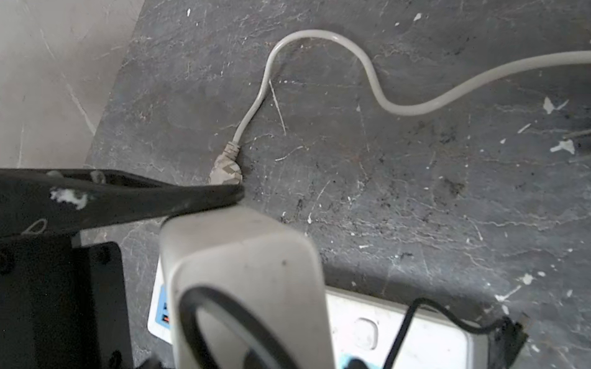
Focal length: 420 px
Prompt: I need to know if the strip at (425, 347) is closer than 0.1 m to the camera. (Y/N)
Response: N

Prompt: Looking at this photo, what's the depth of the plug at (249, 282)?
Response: 0.083 m

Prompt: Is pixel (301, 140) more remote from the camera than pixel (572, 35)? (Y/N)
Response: Y

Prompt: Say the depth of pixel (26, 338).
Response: 0.135 m

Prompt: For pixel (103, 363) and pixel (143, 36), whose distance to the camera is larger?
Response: Pixel (143, 36)

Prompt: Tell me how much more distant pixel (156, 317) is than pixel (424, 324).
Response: 0.158 m

